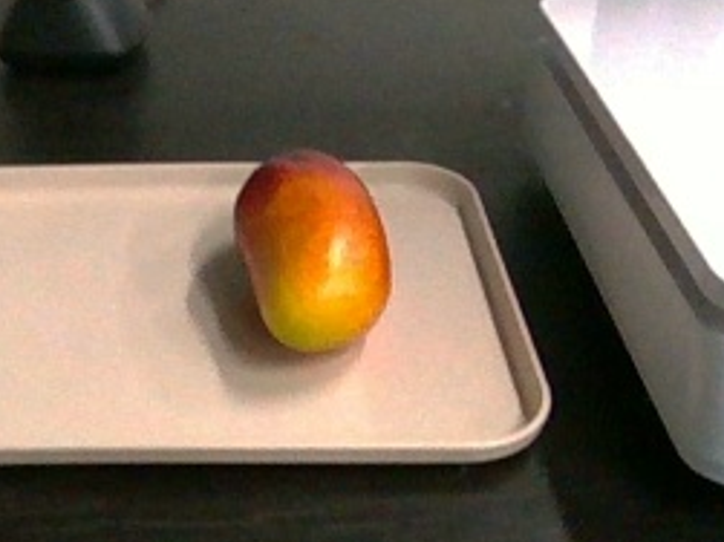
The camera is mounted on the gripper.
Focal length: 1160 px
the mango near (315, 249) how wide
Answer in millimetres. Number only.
59
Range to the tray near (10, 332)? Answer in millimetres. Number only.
494
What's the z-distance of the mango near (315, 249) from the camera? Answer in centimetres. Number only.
45.4
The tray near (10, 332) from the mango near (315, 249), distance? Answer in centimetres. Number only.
13.8
